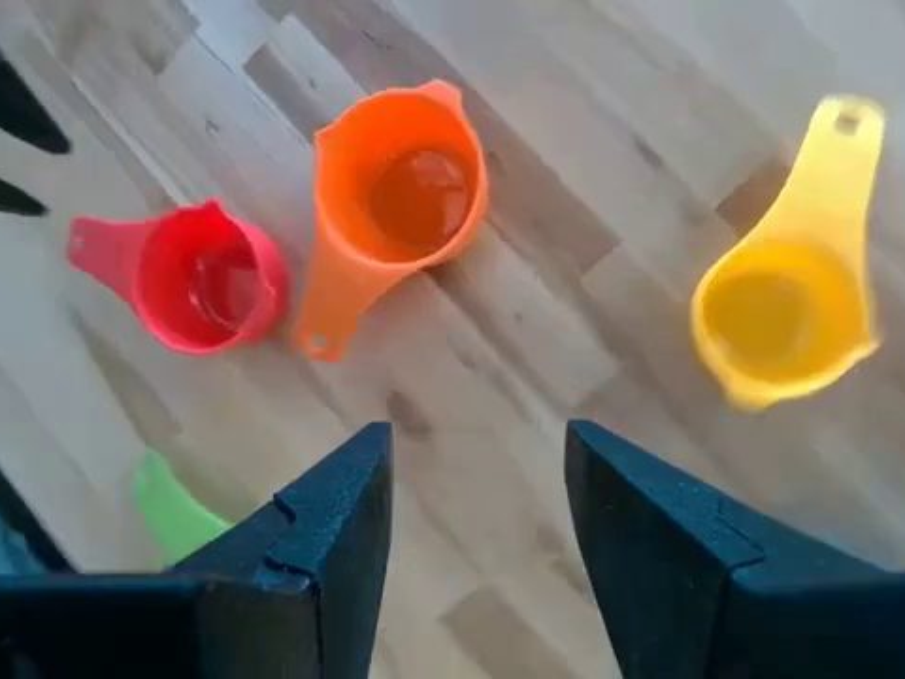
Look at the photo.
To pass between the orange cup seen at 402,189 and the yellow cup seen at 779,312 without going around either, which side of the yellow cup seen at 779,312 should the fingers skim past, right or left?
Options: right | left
left
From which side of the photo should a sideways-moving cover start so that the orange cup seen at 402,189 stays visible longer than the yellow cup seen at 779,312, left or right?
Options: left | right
right
